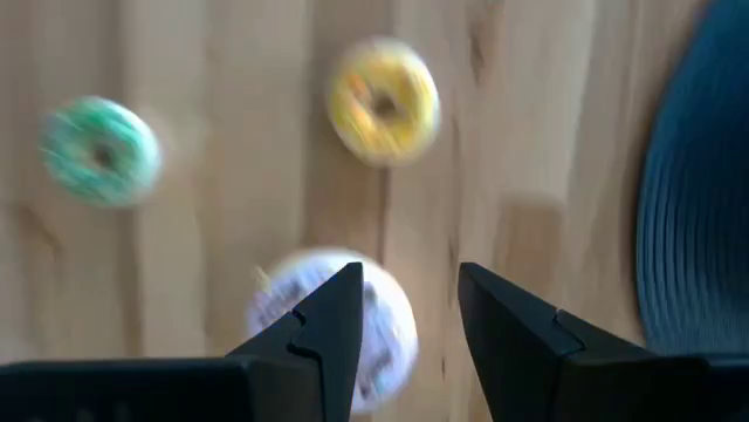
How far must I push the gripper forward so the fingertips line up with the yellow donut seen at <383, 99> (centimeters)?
Roughly 8.3 cm.

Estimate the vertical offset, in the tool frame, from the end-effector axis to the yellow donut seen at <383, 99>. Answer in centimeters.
4.3 cm up.

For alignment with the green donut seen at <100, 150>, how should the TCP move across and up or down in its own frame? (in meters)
0.144 m to the left; 0.021 m up.

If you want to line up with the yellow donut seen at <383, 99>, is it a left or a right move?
Left.

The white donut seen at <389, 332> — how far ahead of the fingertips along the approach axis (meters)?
Roughly 0.048 m.

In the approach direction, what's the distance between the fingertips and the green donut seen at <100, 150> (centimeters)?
Roughly 8.0 cm.

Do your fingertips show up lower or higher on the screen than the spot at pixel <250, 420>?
Higher.

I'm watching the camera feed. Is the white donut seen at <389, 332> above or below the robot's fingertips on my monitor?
Below.

